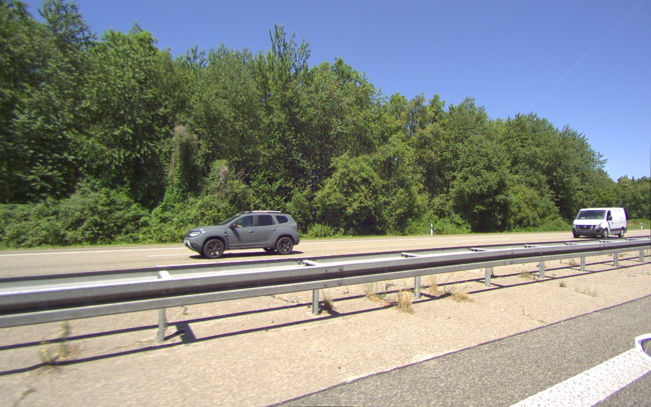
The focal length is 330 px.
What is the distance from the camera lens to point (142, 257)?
457 inches

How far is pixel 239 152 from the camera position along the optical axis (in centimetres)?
2891

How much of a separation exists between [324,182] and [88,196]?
18489 millimetres

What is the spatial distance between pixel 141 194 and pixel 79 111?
23.2 ft

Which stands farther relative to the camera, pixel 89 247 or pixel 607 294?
pixel 89 247

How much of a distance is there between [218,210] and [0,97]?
17004 mm

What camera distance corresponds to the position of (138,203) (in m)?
25.3

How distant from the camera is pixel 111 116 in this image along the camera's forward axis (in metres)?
27.8

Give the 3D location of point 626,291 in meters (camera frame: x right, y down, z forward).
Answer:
(5.77, 1.60, 6.47)

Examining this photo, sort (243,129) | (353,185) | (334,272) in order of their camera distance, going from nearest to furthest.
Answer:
(334,272)
(243,129)
(353,185)

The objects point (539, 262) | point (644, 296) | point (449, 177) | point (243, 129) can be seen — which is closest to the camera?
point (644, 296)

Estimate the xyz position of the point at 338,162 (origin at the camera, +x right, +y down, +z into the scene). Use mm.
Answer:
(978, -3867, 31248)

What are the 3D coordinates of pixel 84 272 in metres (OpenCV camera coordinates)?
(-6.15, 1.61, 8.45)

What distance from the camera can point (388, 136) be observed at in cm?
4290

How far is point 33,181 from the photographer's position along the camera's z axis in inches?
849

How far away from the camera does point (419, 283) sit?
628 centimetres

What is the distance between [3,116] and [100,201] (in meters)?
7.99

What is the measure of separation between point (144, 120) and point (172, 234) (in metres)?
9.10

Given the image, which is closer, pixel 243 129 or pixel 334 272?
pixel 334 272

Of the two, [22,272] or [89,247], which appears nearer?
[22,272]

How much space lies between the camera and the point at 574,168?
5695 centimetres

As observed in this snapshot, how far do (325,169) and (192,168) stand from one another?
1240cm

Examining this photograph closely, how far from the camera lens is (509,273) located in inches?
322
